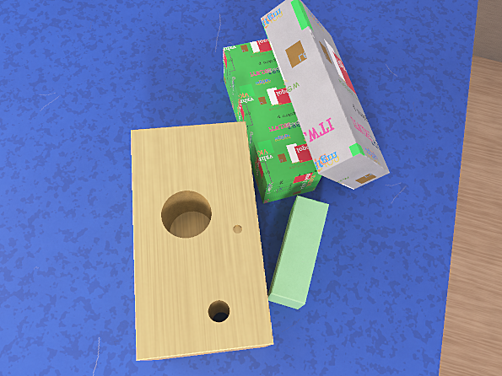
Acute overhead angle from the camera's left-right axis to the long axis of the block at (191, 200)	83°
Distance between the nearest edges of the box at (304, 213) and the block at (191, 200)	0.006 m
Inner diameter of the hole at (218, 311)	0.013 m
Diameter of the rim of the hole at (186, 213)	0.032 m
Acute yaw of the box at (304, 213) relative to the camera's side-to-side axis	74°
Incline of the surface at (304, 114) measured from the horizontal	37°
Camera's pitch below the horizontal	68°
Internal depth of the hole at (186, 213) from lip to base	0.042 m
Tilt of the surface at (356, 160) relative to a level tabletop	90°
